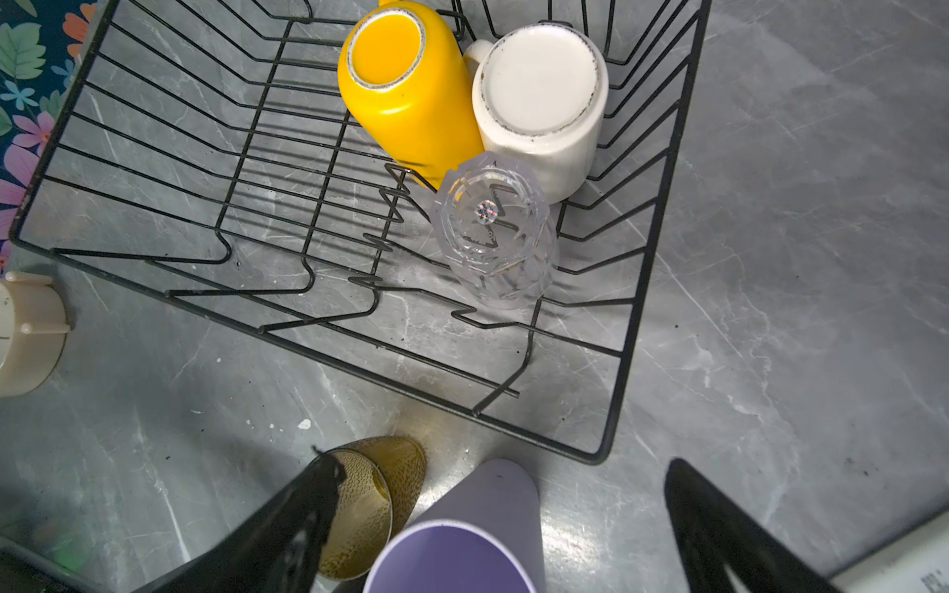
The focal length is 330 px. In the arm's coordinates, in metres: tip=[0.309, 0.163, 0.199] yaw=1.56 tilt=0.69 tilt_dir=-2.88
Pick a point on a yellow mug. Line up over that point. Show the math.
Yellow mug: pixel (406, 98)
Where the gripper would land: (525, 425)
Gap right in the image ≈ -0.064 m
Gap up in the image ≈ 0.171 m
Image right, in the arm's axes = (cos(yaw), sin(yaw)) = (cos(1.56), sin(1.56)) = (0.011, 1.000)
Image up, in the arm's axes = (-sin(yaw), cos(yaw)) = (-1.000, 0.011)
Move = gap right × image right + gap up × image up = -0.064 × (0.011, 1.000) + 0.171 × (-1.000, 0.011) = (-0.172, -0.062) m
New position = tip + move = (0.309, 0.163) + (-0.172, -0.062) = (0.137, 0.101) m
Distance to move = √((-0.172)² + (-0.062)²) = 0.183 m
Already lined up (within 0.02 m)? 0.183 ≥ 0.02, so no
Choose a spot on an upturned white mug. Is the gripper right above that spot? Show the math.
Upturned white mug: pixel (539, 98)
Where the gripper would land: (525, 425)
Gap right in the image ≈ 0.012 m
Gap up in the image ≈ 0.170 m
Image right, in the arm's axes = (cos(yaw), sin(yaw)) = (cos(1.56), sin(1.56)) = (0.011, 1.000)
Image up, in the arm's axes = (-sin(yaw), cos(yaw)) = (-1.000, 0.011)
Move = gap right × image right + gap up × image up = 0.012 × (0.011, 1.000) + 0.170 × (-1.000, 0.011) = (-0.170, 0.014) m
New position = tip + move = (0.309, 0.163) + (-0.170, 0.014) = (0.139, 0.177) m
Distance to move = √((-0.170)² + 0.014²) = 0.171 m
Lined up (within 0.02 m)? 0.171 ≥ 0.02, so no
